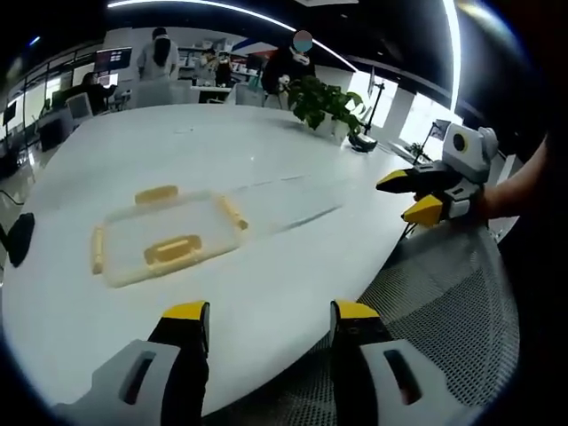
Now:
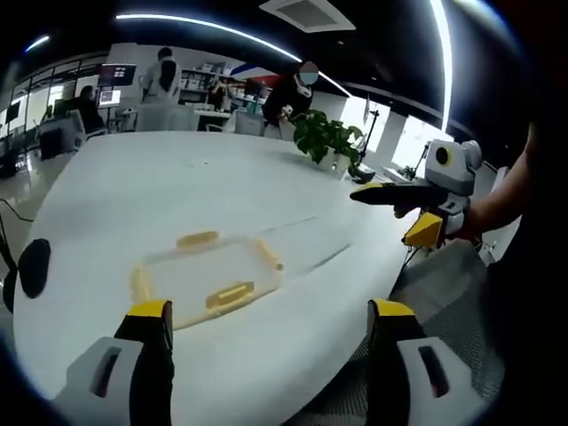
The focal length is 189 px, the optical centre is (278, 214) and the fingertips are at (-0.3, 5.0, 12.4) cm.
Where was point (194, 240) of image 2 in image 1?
[153, 195]
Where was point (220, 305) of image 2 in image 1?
[162, 262]
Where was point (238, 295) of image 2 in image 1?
[181, 250]
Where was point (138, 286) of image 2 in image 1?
[94, 244]
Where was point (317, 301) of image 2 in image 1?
[283, 265]
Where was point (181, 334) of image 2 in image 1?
[122, 291]
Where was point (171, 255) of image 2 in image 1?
[132, 213]
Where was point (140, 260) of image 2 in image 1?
[102, 219]
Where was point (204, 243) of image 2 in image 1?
[164, 199]
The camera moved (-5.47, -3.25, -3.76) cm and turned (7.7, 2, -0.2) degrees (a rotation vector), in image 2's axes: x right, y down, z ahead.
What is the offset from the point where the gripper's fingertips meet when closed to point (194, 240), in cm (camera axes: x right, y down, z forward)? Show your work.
Match in image 1: (153, 195)
Lens distortion: too large to triangulate
Estimated depth ≈ 23.3 cm
Right of the camera ≈ -11.2 cm
Down from the camera ≈ 3.4 cm
From the fingertips = (right, down, depth) - fingertips = (-11.2, 3.4, 23.3) - (-0.3, 5.0, 12.4) = (-10.9, -1.6, 10.9) cm
Between the fingers? no
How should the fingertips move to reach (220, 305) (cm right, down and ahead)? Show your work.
Match in image 1: (162, 262)
Lens distortion: too large to triangulate
Estimated depth ≈ 17.6 cm
Right of the camera ≈ -6.1 cm
Down from the camera ≈ 9.6 cm
From the fingertips = (right, down, depth) - fingertips = (-6.1, 9.6, 17.6) - (-0.3, 5.0, 12.4) = (-5.8, 4.6, 5.2) cm
Between the fingers? no
